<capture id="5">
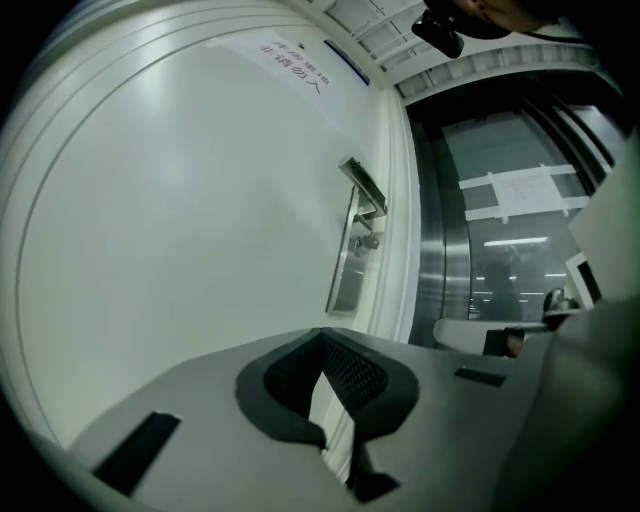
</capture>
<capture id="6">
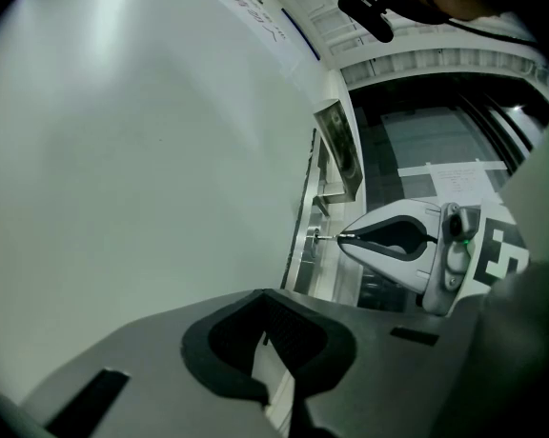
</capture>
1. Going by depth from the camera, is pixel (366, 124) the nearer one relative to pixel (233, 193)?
No
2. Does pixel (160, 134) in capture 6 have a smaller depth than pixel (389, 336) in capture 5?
Yes
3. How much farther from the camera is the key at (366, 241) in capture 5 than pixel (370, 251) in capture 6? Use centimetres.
13.6
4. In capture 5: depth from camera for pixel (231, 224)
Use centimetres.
15.3
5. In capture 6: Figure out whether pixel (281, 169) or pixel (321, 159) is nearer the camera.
pixel (281, 169)
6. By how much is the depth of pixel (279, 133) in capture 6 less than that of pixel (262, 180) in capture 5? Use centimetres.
2.4
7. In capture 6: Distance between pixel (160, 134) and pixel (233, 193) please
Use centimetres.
6.1
